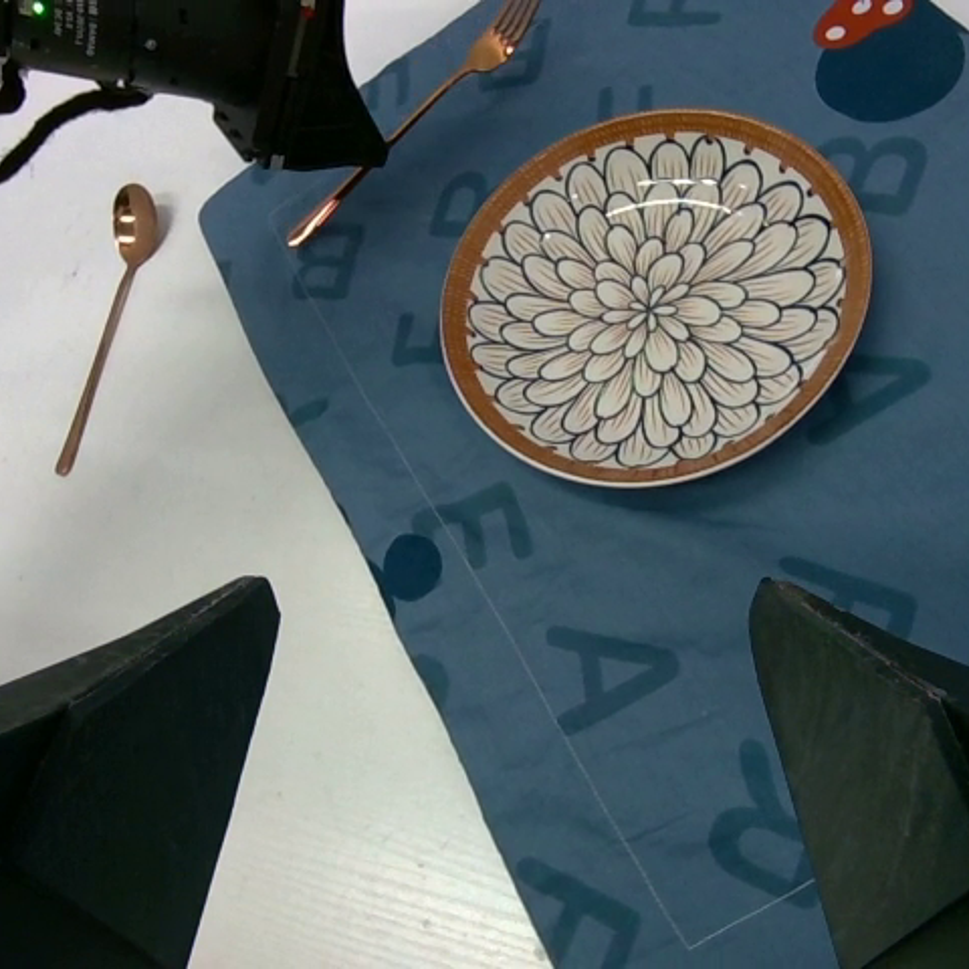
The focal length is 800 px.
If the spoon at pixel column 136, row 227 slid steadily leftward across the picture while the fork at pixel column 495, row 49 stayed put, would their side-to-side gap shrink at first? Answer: no
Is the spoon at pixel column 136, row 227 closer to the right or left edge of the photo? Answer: left
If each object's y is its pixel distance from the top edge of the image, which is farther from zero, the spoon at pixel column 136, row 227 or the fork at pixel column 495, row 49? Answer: the spoon
